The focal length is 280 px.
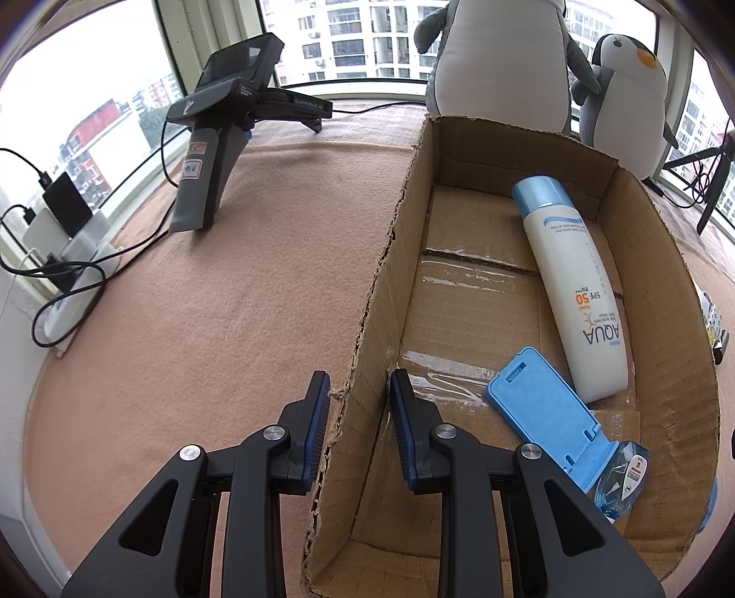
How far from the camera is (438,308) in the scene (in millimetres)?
151

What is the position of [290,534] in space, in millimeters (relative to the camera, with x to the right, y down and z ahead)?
(-34, 108, 98)

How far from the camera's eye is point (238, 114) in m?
0.193

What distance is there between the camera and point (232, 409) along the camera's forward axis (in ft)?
0.438

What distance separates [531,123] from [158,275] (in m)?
0.395

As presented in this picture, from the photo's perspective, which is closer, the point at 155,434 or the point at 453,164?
the point at 155,434

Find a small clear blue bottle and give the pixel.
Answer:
[620, 479]

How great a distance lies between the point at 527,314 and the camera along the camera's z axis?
142 mm

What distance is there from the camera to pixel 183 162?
0.309m

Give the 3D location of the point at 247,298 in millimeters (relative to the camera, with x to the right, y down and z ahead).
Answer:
(-73, -5, 171)

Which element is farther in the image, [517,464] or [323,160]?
[323,160]

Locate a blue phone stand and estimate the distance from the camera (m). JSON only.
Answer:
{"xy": [547, 410], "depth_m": 0.105}

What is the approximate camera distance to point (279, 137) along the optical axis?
305 millimetres

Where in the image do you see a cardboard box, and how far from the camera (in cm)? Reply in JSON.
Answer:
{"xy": [381, 285], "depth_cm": 9.4}

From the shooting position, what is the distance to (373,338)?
0.091 m

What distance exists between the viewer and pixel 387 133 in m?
0.281

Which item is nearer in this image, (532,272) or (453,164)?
(532,272)

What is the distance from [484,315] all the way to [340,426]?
109 millimetres

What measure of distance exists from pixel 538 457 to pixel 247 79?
308 millimetres

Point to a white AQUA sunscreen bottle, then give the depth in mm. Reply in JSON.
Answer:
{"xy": [574, 295], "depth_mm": 118}

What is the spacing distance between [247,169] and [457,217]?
0.225 meters
